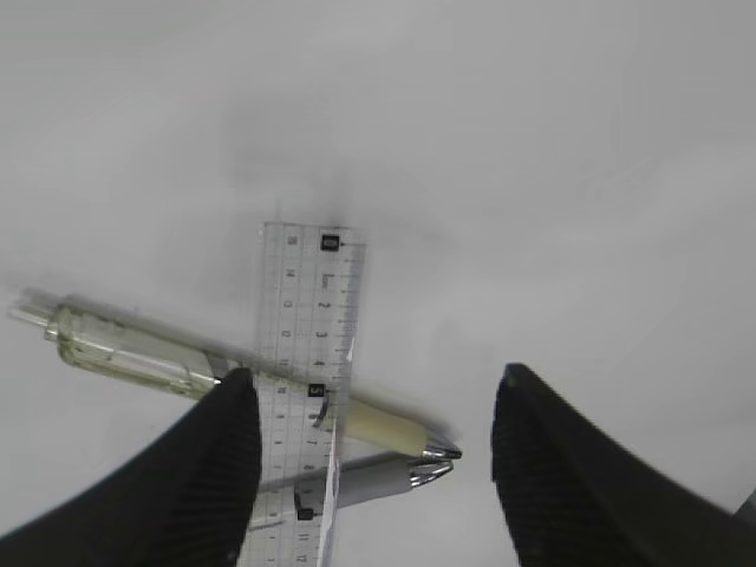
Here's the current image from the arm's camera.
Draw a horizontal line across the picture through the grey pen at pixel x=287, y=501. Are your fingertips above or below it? above
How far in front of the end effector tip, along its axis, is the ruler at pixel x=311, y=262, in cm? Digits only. 5.4
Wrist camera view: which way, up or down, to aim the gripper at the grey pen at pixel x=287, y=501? down
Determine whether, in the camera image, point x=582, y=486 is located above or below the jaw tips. below
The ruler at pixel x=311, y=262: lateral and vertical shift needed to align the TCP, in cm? 1.8 left, then 0.3 up
